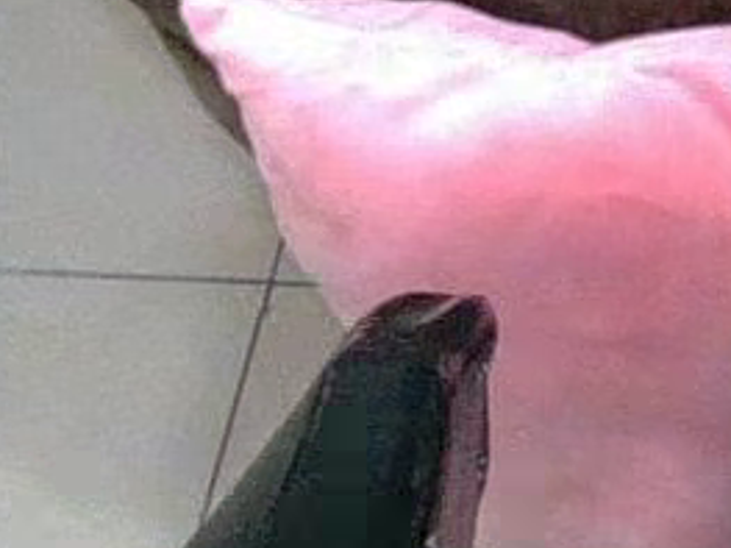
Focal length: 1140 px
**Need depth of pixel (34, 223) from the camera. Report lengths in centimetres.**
About 84.2 centimetres.

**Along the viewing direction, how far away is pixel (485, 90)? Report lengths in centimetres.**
About 33.0 centimetres from the camera.

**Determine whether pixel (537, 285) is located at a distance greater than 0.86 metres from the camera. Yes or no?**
No.

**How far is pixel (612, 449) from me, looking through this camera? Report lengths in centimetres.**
Close to 39.3 centimetres.

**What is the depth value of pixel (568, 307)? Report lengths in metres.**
0.350 metres or so.

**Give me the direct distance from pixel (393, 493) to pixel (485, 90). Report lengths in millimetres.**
Around 272 millimetres, point to point.

